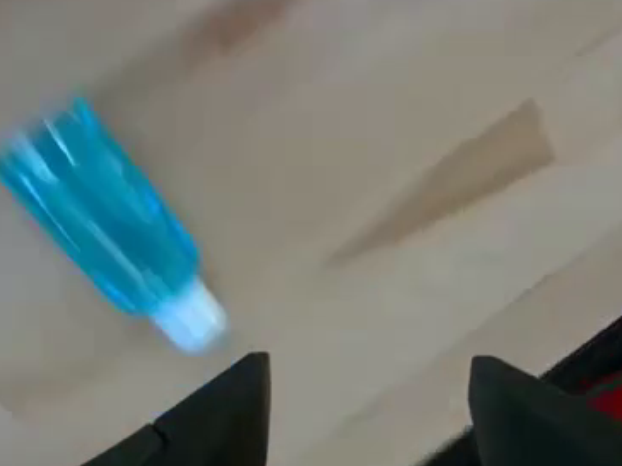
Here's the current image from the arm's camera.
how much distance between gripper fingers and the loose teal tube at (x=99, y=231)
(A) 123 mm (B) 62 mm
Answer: (A) 123 mm
